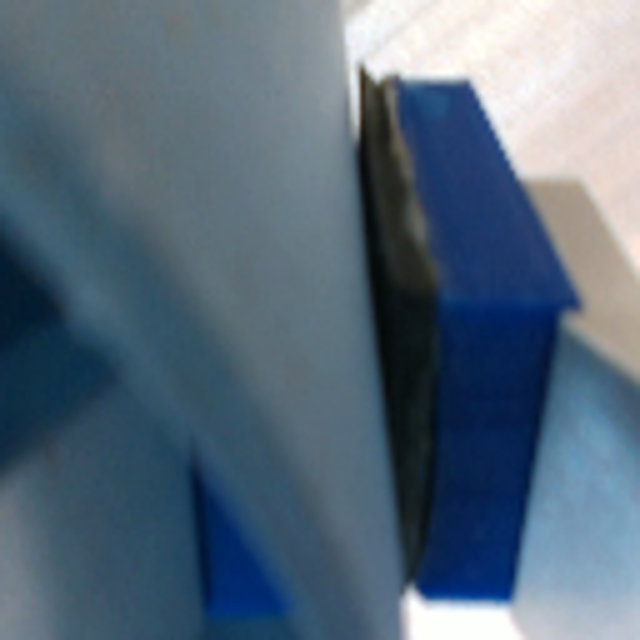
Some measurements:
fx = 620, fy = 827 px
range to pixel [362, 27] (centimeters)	14
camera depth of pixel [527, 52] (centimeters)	14
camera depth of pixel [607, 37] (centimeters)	14
